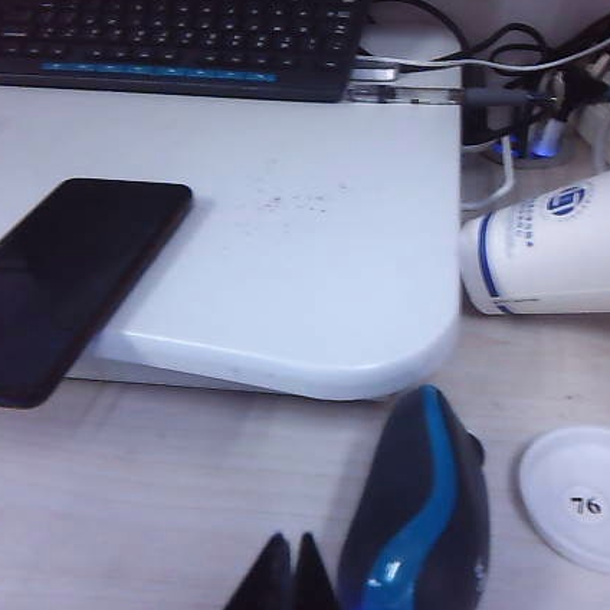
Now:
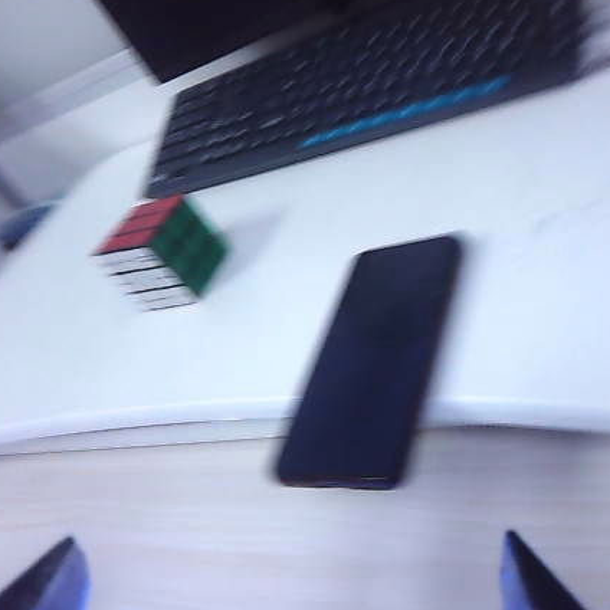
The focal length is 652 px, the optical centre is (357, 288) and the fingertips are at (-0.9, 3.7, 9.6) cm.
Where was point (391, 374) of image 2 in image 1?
[69, 294]
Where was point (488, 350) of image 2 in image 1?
[186, 296]
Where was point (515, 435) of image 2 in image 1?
[189, 398]
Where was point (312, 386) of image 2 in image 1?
out of view
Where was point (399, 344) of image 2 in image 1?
[88, 268]
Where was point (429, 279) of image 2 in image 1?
[146, 216]
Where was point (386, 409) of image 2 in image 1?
[50, 327]
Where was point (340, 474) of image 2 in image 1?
out of view
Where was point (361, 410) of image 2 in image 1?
[17, 324]
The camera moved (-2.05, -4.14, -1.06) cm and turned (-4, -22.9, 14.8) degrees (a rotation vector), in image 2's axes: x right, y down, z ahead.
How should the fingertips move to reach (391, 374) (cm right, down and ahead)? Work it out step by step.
In image 1: (69, 294)
Lens distortion: small
Without the rotation = (69, 294) rotated by (4, 22.9, -14.8) degrees = (348, 285)
Parallax in y = 285 - 374 = -89 px
Pixels from centre = 285 - 288 = -3 px
Depth = (focal length * move down - pixels from centre * move ahead) / parallax = (652 * (-4.14) - (-3) * (-1.06)) / (-89) = (-2699.28 - 3.18) / (-89) = -2702.46 / (-89) = 30.4 cm
Right of the camera = (x - centre x) * depth / focal length = (391 - 357) * 30.4 / 652 = 1.6 cm
Down from the camera = (y - centre y) * depth / focal length = (374 - 288) * 30.4 / 652 = 4.0 cm
From the fingertips = (right, down, depth) - fingertips = (1.6, 4.0, 30.4) - (-0.9, 3.7, 9.6) = (2.5, 0.3, 20.8) cm
Between the fingers? no
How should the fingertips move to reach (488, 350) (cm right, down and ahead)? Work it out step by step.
In image 1: (186, 296)
Lens distortion: small
Without the rotation = (186, 296) rotated by (4, 22.9, -14.8) degrees = (450, 260)
Parallax in y = 260 - 350 = -90 px
Pixels from centre = 260 - 288 = -28 px
Depth = (focal length * move down - pixels from centre * move ahead) / parallax = (652 * (-4.14) - (-28) * (-1.06)) / (-90) = (-2699.28 - 29.68) / (-90) = -2728.96 / (-90) = 30.3 cm
Right of the camera = (x - centre x) * depth / focal length = (488 - 357) * 30.3 / 652 = 6.1 cm
Down from the camera = (y - centre y) * depth / focal length = (350 - 288) * 30.3 / 652 = 2.9 cm
From the fingertips = (right, down, depth) - fingertips = (6.1, 2.9, 30.3) - (-0.9, 3.7, 9.6) = (7.0, -0.8, 20.7) cm
Between the fingers? no
